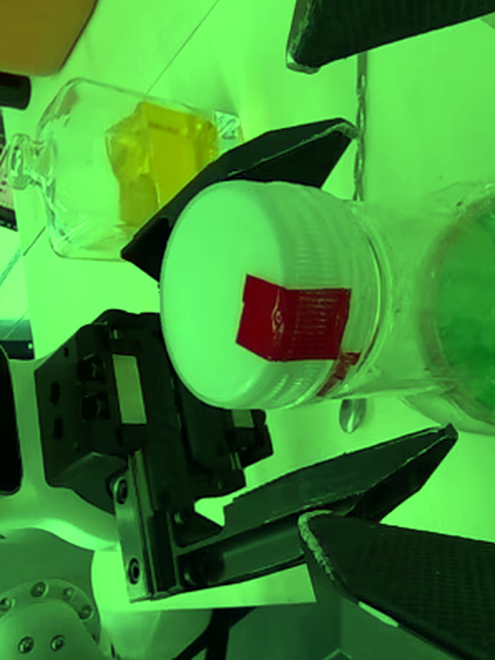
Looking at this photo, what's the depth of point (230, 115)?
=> 421 mm
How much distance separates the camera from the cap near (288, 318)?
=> 85 mm
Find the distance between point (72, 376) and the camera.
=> 178 mm
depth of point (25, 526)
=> 186 mm
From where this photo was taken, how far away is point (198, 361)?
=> 100 mm
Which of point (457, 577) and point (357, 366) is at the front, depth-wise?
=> point (457, 577)
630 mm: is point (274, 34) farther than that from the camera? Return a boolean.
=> false
